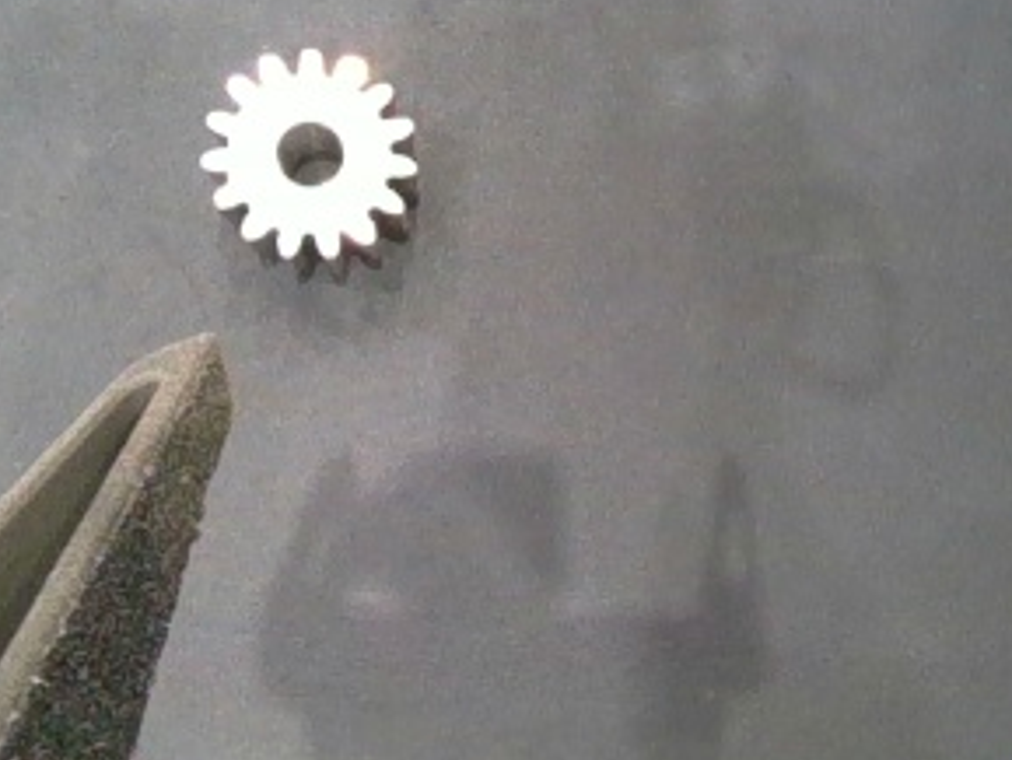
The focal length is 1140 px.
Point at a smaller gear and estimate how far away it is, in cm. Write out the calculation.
Pixel: (309, 162)
Opposite edges: (301, 255), (316, 49)
Span in pixels = sqrt((316 - 301)^2 + (255 - 49)^2) = 207 px
True span ≈ 4.9 cm
Distance from the camera = focal length * true span / span in pixels = 1140 * 4.9 / 207 = 27.0 cm
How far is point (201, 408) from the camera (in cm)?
12.0
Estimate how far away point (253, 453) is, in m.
0.296
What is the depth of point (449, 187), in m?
0.302
